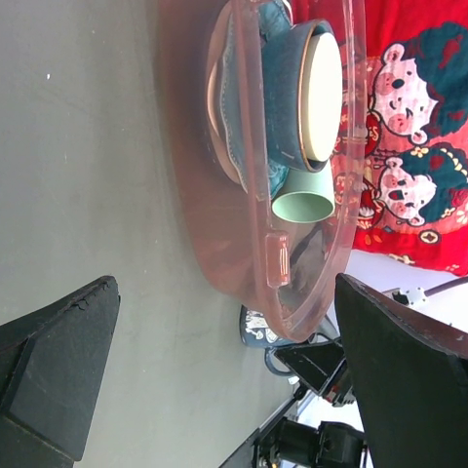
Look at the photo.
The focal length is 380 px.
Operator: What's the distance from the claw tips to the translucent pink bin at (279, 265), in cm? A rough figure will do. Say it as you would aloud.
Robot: Eleven centimetres
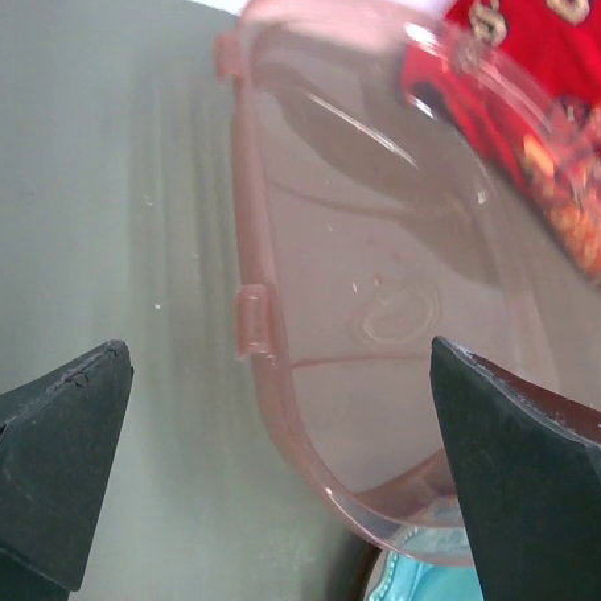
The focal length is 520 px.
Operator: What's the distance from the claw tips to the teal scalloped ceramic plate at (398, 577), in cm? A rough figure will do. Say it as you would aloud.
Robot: Twenty-three centimetres
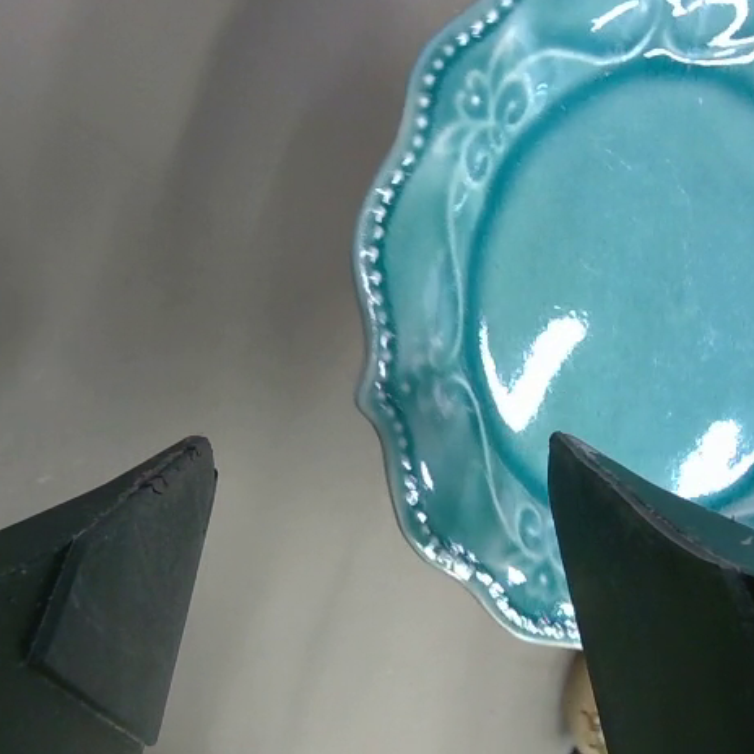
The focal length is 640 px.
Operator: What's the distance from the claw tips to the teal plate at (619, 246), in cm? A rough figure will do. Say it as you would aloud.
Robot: Nine centimetres
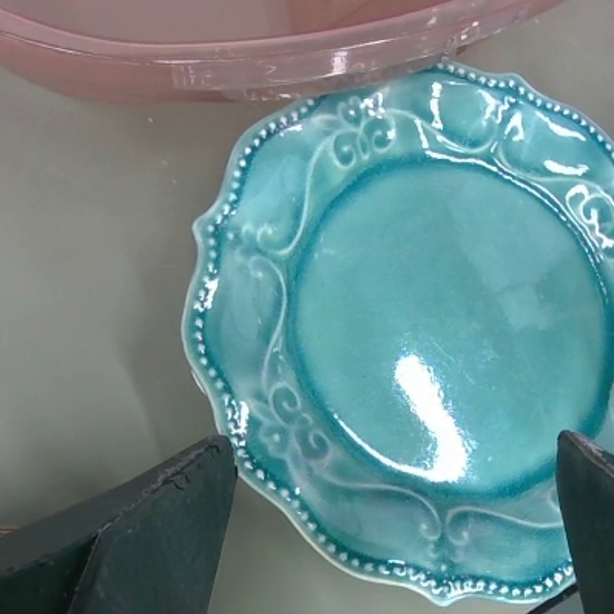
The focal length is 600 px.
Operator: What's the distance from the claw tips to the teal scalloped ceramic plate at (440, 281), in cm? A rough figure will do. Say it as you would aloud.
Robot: Ten centimetres
